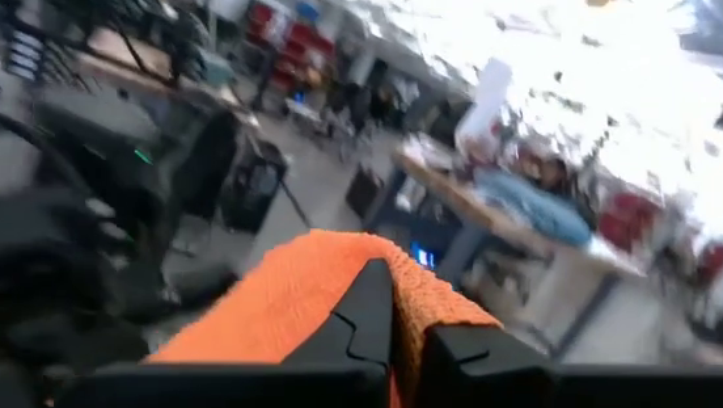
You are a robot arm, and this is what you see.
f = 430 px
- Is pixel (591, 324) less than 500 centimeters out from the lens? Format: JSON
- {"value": true}
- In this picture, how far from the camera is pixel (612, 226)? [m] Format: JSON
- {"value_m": 4.37}
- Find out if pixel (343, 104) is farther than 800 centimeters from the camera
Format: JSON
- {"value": false}
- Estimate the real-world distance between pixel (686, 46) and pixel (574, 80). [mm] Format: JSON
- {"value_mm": 909}
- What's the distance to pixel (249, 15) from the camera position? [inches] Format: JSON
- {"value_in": 192}
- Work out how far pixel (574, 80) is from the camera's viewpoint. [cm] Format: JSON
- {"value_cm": 421}
